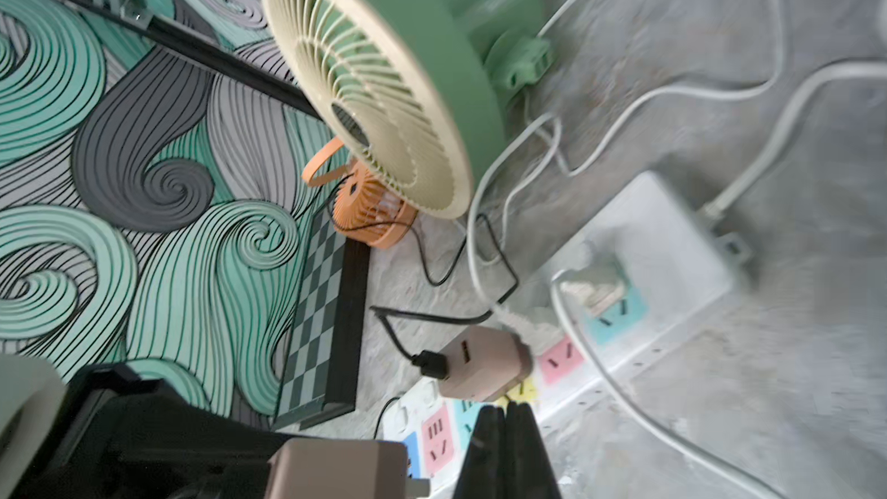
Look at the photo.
[request] How much farther forward along the approach axis is the small orange fan at (x=366, y=204) than the fingertips in centimeters? Just the number.
[reply] 36.0
[request] Looking down the gripper's axis, how far ahead of the tips is the power strip at (x=682, y=265) in centimeters? Just the number.
[reply] 10.2
[request] In this picture, the small orange fan at (x=366, y=204) is left of the gripper or right?
[reply] left
[request] Work out how far left or right the power strip at (x=682, y=265) is from the claw. I need it in centimeters. Just the number. Count right as positive.
[reply] 9.4
